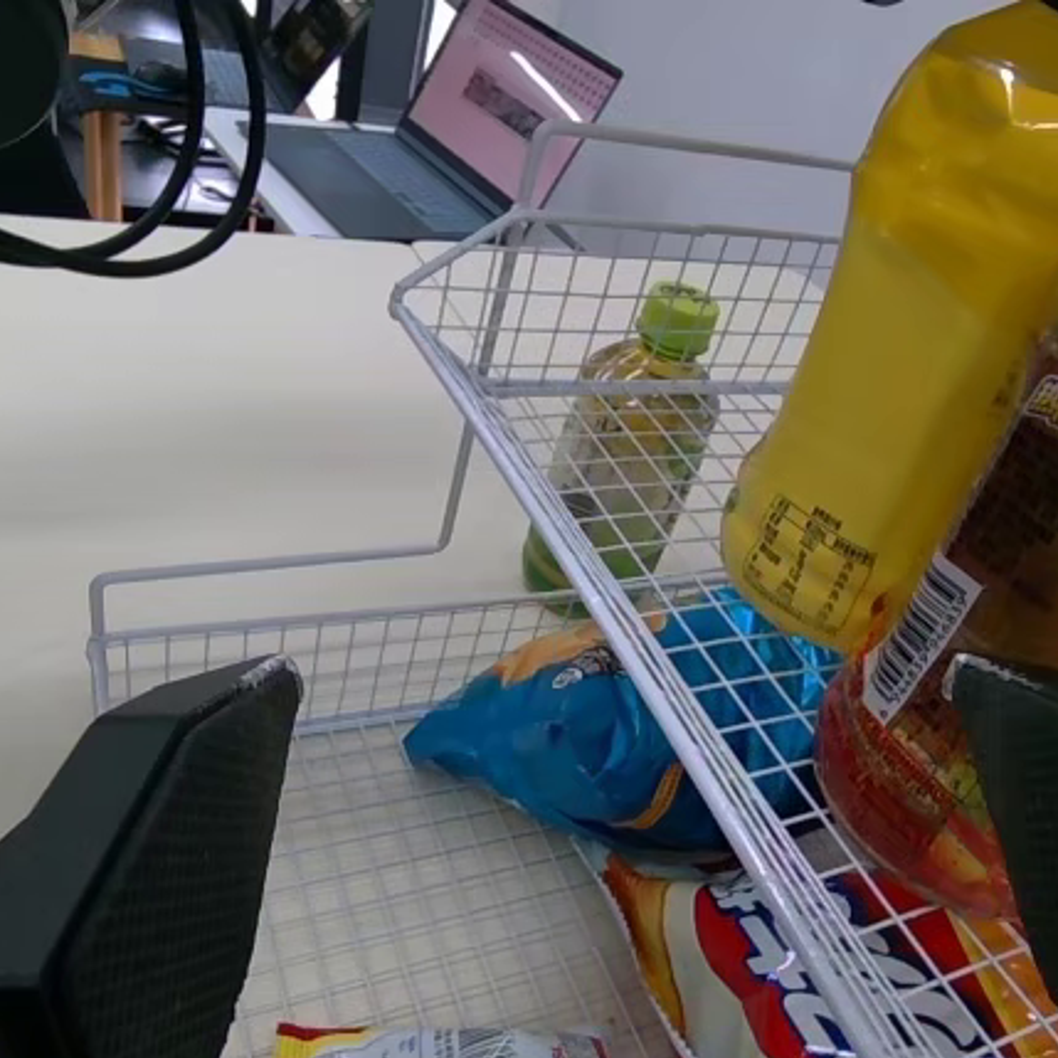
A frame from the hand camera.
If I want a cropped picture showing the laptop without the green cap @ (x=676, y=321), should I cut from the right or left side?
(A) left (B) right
B

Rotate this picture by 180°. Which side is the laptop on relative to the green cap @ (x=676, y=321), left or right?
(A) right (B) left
A

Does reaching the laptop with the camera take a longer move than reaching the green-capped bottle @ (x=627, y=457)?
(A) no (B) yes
B

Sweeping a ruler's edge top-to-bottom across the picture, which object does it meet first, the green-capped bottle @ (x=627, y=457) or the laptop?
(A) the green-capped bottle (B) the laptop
B

